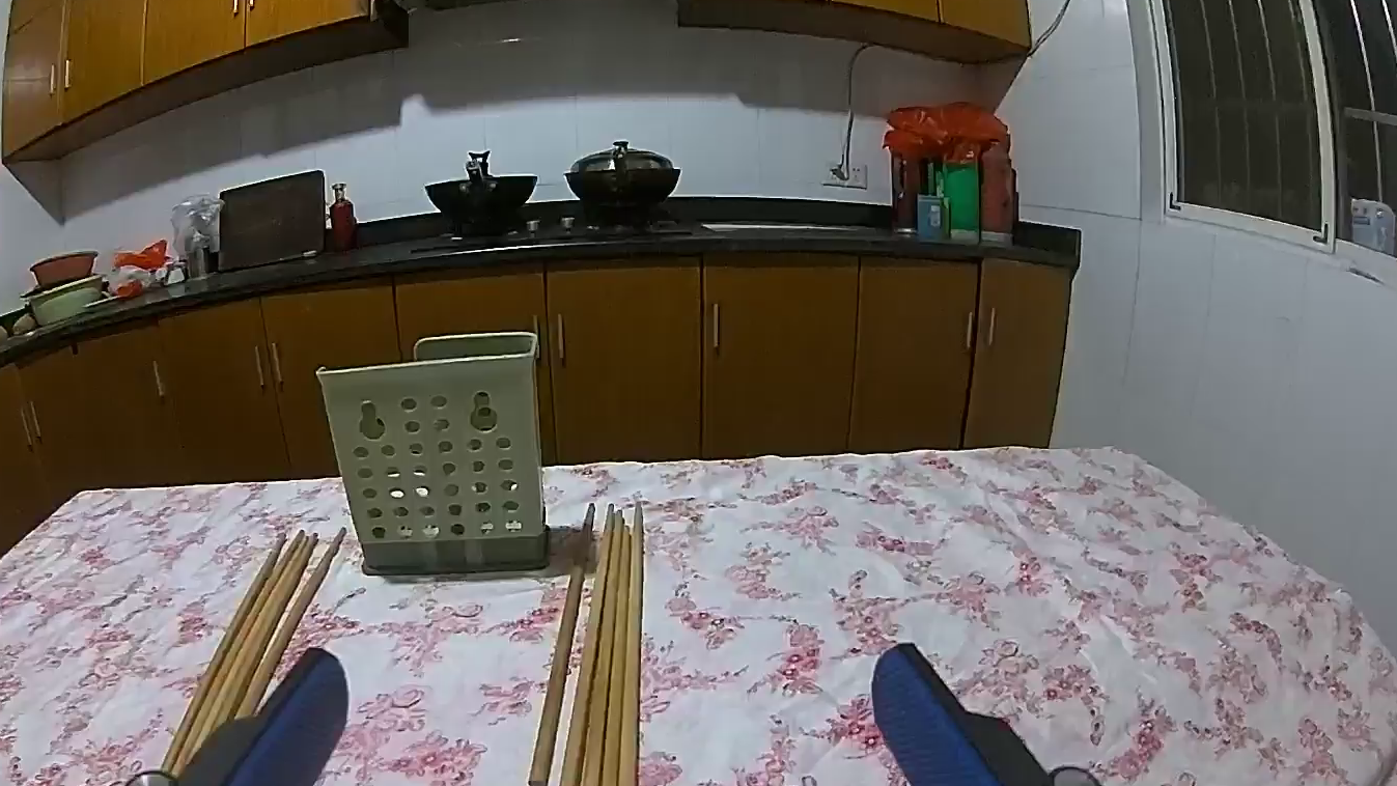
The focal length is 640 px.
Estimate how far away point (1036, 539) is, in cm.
41.7
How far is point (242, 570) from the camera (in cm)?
41.2
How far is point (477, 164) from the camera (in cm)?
146.0
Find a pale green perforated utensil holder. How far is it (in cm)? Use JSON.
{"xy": [446, 465], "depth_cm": 38.4}
